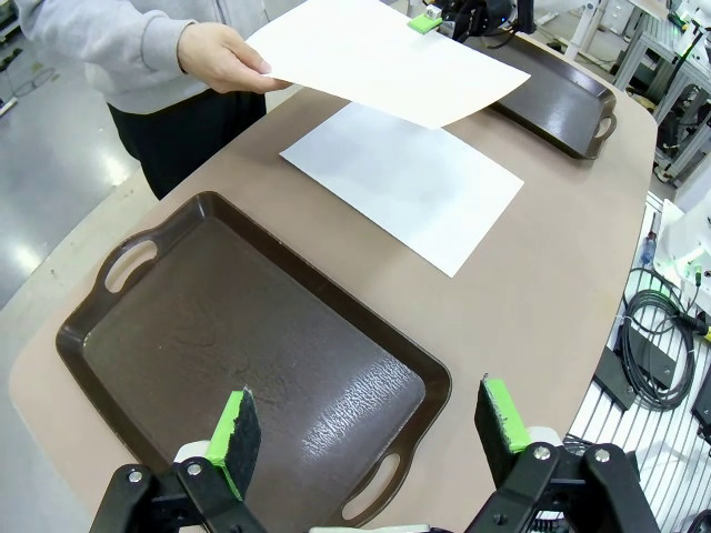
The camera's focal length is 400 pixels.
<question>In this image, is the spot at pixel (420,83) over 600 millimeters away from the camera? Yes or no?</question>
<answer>No</answer>
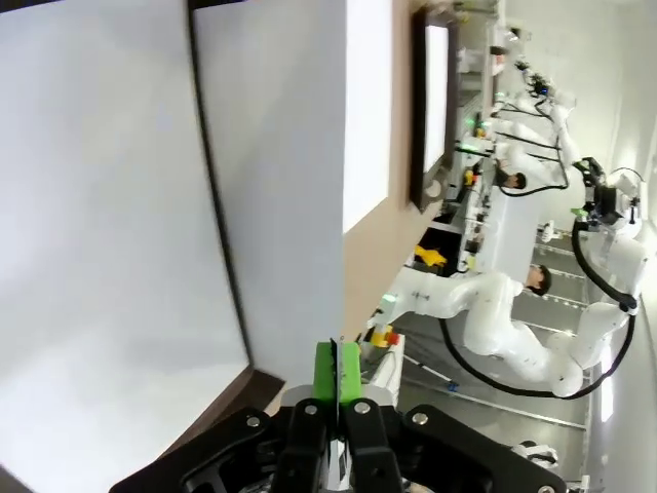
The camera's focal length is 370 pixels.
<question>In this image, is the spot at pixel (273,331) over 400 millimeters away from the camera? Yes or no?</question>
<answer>No</answer>
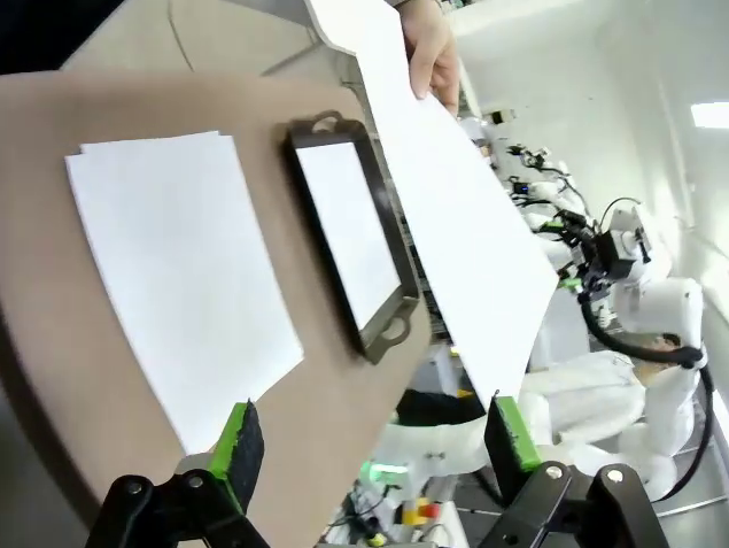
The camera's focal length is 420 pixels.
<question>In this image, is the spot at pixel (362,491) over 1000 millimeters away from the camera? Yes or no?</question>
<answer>No</answer>
